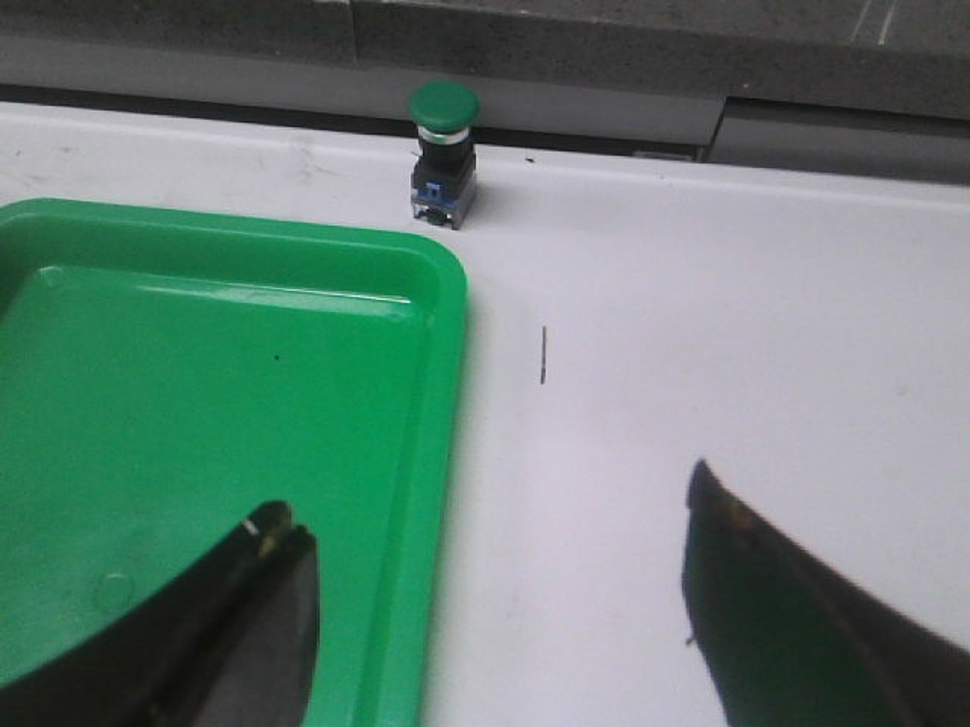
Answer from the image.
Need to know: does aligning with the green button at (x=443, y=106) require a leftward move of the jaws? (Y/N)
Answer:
Y
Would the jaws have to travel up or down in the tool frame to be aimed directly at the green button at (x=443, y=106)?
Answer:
up
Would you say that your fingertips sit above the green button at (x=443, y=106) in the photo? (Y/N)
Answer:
N
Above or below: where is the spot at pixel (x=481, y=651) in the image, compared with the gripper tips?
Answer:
below
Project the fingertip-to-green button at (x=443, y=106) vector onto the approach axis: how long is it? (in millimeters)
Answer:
318 mm
